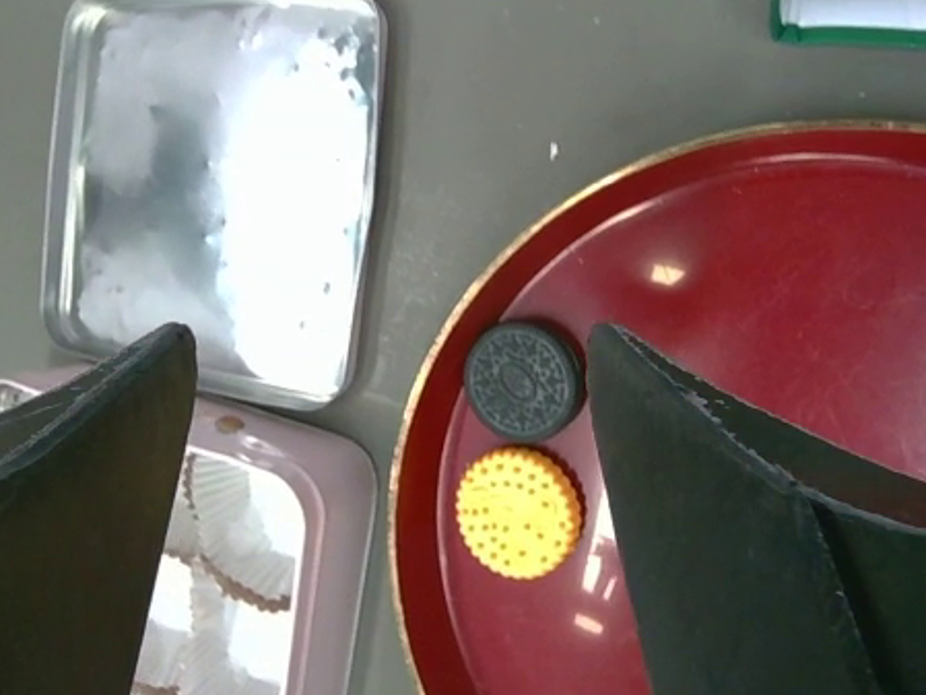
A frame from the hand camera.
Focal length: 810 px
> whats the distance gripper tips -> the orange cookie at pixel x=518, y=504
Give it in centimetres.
17.9 cm
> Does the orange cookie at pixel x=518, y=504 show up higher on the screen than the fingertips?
No
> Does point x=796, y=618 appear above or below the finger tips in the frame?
Below
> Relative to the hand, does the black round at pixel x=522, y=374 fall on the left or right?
Right
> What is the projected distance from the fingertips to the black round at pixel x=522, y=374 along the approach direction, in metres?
0.071 m
